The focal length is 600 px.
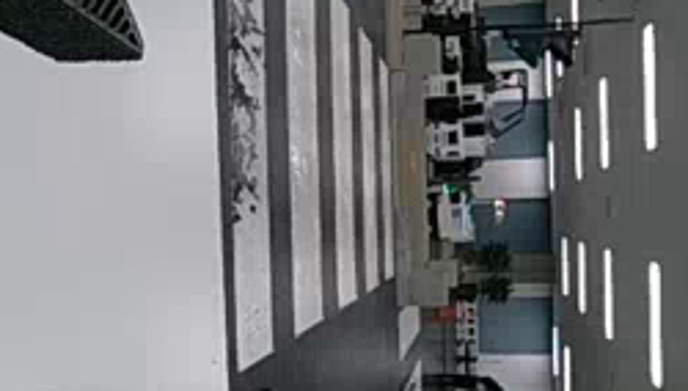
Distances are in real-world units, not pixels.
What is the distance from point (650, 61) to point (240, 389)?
5.370 m

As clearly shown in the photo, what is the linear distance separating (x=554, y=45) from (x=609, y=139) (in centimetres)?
221.2

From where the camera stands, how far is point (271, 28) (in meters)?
3.004

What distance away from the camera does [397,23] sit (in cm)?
650.3

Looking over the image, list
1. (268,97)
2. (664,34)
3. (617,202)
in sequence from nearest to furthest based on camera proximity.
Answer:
(268,97) → (664,34) → (617,202)

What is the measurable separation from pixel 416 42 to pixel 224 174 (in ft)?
15.706

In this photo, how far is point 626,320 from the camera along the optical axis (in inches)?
280.29

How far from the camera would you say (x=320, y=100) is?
12.561 feet

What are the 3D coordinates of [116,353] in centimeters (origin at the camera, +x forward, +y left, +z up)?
(44.1, 16.7, -11.8)

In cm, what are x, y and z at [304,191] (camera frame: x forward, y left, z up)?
(340.4, 22.2, 1.9)

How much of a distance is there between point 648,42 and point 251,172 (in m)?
4.965

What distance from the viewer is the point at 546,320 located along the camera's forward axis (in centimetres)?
1155.3

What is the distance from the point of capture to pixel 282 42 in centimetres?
315.1

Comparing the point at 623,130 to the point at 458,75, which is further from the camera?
the point at 458,75

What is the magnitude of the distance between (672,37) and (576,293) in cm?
608.8

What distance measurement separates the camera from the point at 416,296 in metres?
6.677

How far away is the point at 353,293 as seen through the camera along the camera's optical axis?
448.3 cm

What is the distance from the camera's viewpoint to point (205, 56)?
0.603 m

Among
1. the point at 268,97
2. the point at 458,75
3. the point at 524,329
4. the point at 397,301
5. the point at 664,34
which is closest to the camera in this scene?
the point at 268,97

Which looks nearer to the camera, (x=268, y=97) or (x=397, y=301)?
(x=268, y=97)

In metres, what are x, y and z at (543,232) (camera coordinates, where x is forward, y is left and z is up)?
(11.724, -3.972, -0.747)

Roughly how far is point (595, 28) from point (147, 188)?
9351 mm
